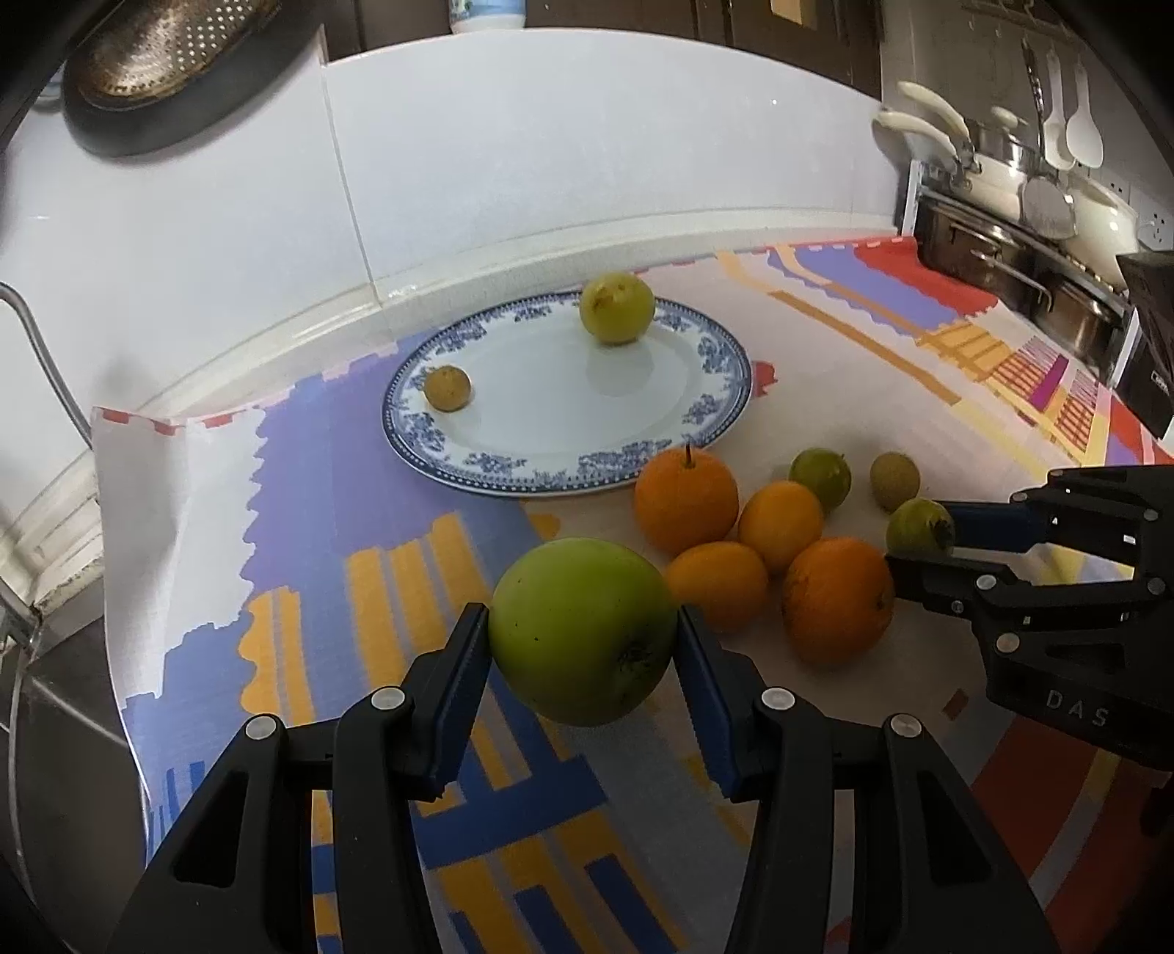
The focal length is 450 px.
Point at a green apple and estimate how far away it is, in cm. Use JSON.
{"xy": [582, 630], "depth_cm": 9.2}
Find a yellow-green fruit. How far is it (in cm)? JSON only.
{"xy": [616, 307], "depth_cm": 25.9}
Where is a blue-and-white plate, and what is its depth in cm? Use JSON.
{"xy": [543, 410], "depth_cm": 24.2}
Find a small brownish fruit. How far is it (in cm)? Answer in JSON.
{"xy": [447, 388], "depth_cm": 23.9}
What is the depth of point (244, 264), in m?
0.222
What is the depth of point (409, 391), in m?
0.257
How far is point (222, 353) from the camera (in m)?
0.252
